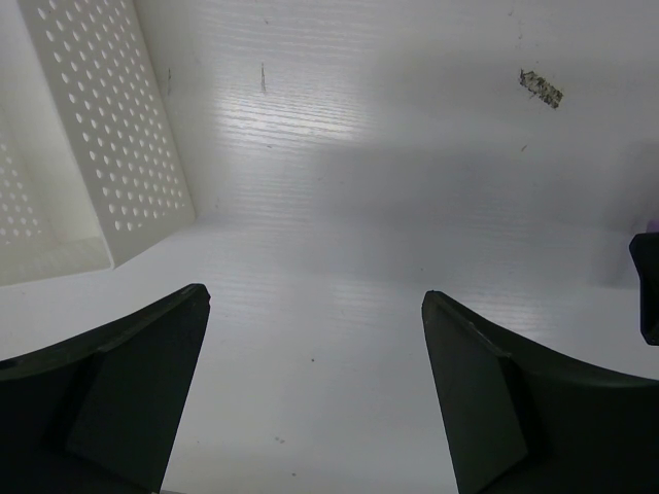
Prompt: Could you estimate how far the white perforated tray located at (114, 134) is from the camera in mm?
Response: 218 mm.

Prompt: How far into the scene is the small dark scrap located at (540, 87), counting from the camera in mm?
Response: 248 mm.

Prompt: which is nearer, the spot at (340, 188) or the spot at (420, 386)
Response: The spot at (340, 188).

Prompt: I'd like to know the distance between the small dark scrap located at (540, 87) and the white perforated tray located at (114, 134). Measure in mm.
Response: 252 mm.

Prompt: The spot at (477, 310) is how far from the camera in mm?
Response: 299 mm.

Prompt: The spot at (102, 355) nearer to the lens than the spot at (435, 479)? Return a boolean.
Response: True

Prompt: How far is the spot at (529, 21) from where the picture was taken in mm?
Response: 237 mm.

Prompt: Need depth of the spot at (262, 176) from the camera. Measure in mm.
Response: 283 mm.

